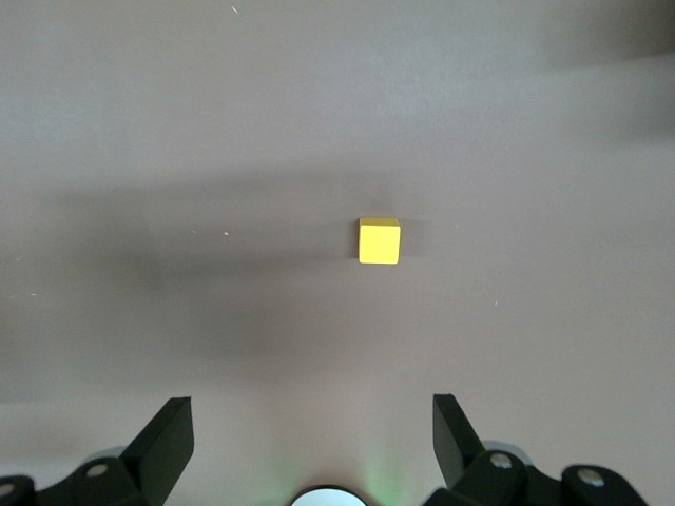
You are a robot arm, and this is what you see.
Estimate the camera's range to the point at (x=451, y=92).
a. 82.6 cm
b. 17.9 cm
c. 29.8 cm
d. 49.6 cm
d
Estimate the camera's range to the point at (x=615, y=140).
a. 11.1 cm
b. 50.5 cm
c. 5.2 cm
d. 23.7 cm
b
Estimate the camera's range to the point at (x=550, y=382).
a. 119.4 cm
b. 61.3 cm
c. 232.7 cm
b
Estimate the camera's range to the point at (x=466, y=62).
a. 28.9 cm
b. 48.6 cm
b
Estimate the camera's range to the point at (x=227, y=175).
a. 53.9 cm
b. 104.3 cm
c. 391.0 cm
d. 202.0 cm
a
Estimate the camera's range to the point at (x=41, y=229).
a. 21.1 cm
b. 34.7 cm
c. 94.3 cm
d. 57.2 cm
d
